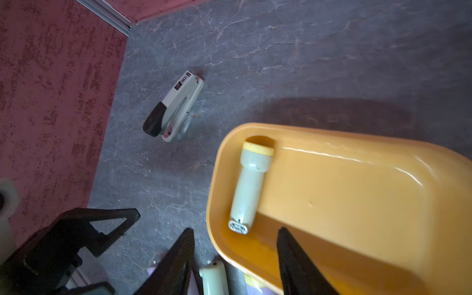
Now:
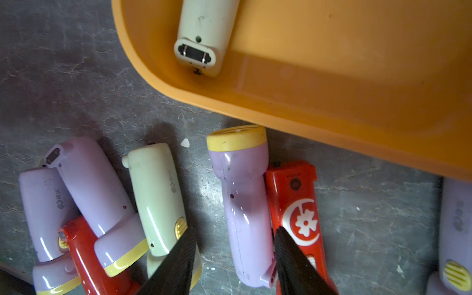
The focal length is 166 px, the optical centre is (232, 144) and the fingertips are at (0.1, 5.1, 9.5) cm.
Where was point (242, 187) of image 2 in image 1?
out of view
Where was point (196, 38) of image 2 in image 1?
[238, 220]
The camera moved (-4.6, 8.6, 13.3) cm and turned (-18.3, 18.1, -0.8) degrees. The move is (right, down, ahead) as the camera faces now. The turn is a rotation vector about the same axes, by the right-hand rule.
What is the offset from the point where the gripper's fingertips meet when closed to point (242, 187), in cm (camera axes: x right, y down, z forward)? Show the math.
Match in image 1: out of view, so can't triangulate
Estimated depth: about 11.8 cm
Right of the camera: about 0.7 cm
Down from the camera: about 2.9 cm
From the fingertips = (right, down, depth) - fingertips = (0.7, 2.9, 11.8) - (0.1, 5.1, 9.5) = (0.6, -2.2, 2.3) cm
Between the fingers? no
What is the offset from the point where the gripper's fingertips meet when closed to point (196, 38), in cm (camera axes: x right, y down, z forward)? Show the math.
Match in image 1: (238, 220)
Lens distortion: small, but non-square pixels can throw off triangulation
Estimated depth: about 11.0 cm
Right of the camera: about -2.4 cm
Down from the camera: about -6.5 cm
From the fingertips = (right, down, depth) - fingertips = (-2.4, -6.5, 11.0) - (0.1, 5.1, 9.5) = (-2.5, -11.6, 1.5) cm
Between the fingers? no
